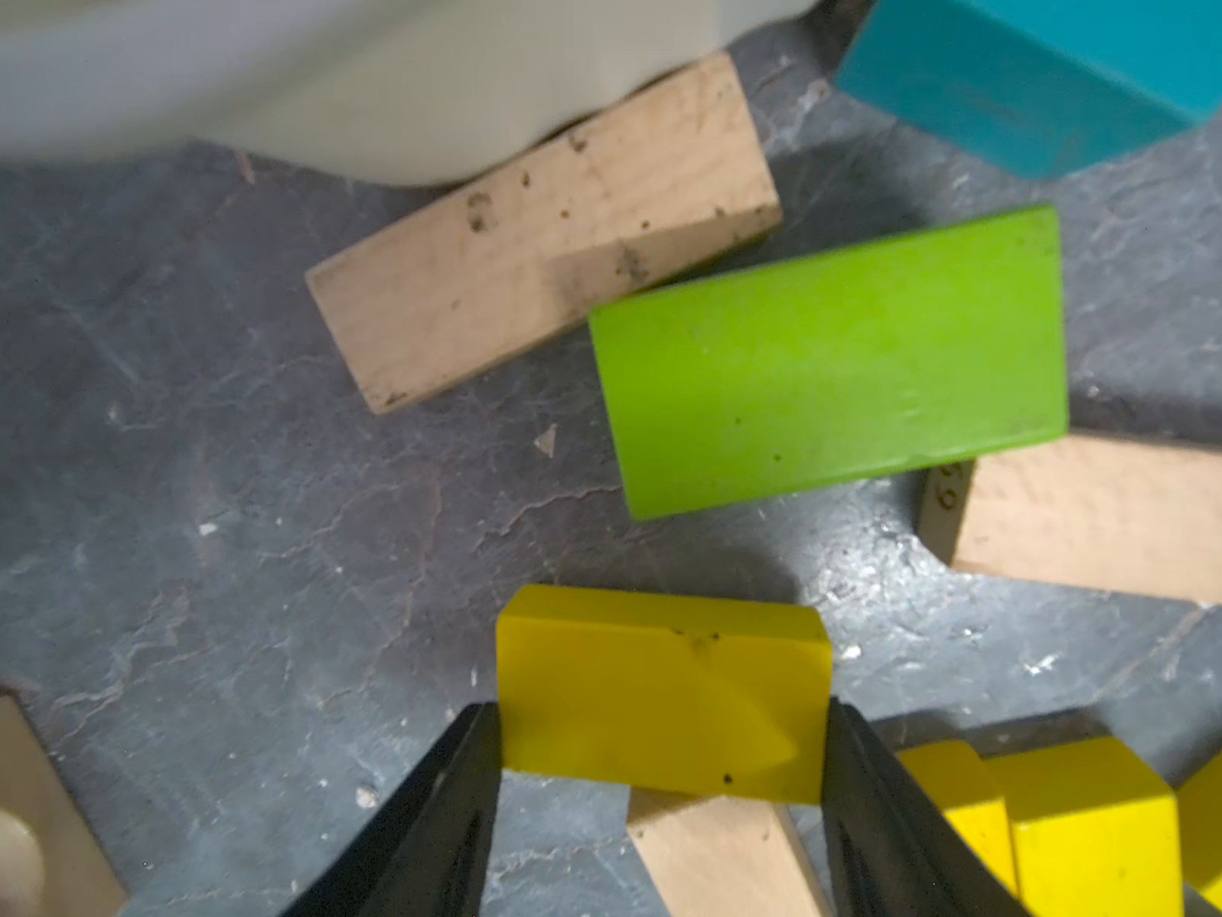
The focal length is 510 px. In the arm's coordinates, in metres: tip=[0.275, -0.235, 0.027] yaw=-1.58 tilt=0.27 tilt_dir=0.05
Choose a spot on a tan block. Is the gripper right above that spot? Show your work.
Tan block: at (716, 850)
Going straight down, the gripper lands at: (654, 736)
Error right in the picture ≈ 0.012 m
Error up in the picture ≈ -0.024 m
Picture right, in the arm's axes = (cos(yaw), sin(yaw)) = (cos(-1.58), sin(-1.58)) = (-0.009, -1.000)
Picture up, in the arm's axes = (-sin(yaw), cos(yaw)) = (1.000, -0.009)
Move = error right × picture right + error up × picture up = 0.012 × (-0.009, -1.000) + (-0.024) × (1.000, -0.009) = (-0.024, -0.012) m
Target = tip + move = (0.275, -0.235) + (-0.024, -0.012) = (0.251, -0.247) m
Distance to move = √((-0.024)² + (-0.012)²) = 0.027 m
Lined up (within 0.02 m)? 0.027 ≥ 0.02, so no
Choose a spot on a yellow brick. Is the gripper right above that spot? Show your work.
Yellow brick: at (664, 677)
Going straight down, the gripper lands at: (654, 736)
Error right in the picture ≈ 0.002 m
Error up in the picture ≈ 0.016 m
Picture right, in the arm's axes = (cos(yaw), sin(yaw)) = (cos(-1.58), sin(-1.58)) = (-0.009, -1.000)
Picture up, in the arm's axes = (-sin(yaw), cos(yaw)) = (1.000, -0.009)
Move = error right × picture right + error up × picture up = 0.002 × (-0.009, -1.000) + 0.016 × (1.000, -0.009) = (0.016, -0.002) m
Target = tip + move = (0.275, -0.235) + (0.016, -0.002) = (0.291, -0.237) m
Distance to move = √(0.016² + (-0.002)²) = 0.016 m
Lined up (within 0.02 m)? 0.016 < 0.02, so yes
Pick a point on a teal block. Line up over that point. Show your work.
Teal block: at (1025, 79)
Going straight down, the gripper lands at: (654, 736)
Error right in the picture ≈ 0.048 m
Error up in the picture ≈ 0.098 m
Picture right, in the arm's axes = (cos(yaw), sin(yaw)) = (cos(-1.58), sin(-1.58)) = (-0.009, -1.000)
Picture up, in the arm's axes = (-sin(yaw), cos(yaw)) = (1.000, -0.009)
Move = error right × picture right + error up × picture up = 0.048 × (-0.009, -1.000) + 0.098 × (1.000, -0.009) = (0.098, -0.049) m
Target = tip + move = (0.275, -0.235) + (0.098, -0.049) = (0.373, -0.284) m
Distance to move = √(0.098² + (-0.049)²) = 0.110 m
Lined up to begin with (within 0.02 m)? 0.110 ≥ 0.02, so no
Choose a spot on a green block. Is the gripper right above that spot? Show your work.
Green block: at (826, 359)
Going straight down, the gripper lands at: (654, 736)
Error right in the picture ≈ 0.022 m
Error up in the picture ≈ 0.065 m
Picture right, in the arm's axes = (cos(yaw), sin(yaw)) = (cos(-1.58), sin(-1.58)) = (-0.009, -1.000)
Picture up, in the arm's axes = (-sin(yaw), cos(yaw)) = (1.000, -0.009)
Move = error right × picture right + error up × picture up = 0.022 × (-0.009, -1.000) + 0.065 × (1.000, -0.009) = (0.065, -0.023) m
Target = tip + move = (0.275, -0.235) + (0.065, -0.023) = (0.340, -0.258) m
Distance to move = √(0.065² + (-0.023)²) = 0.069 m
Lined up (within 0.02 m)? 0.069 ≥ 0.02, so no
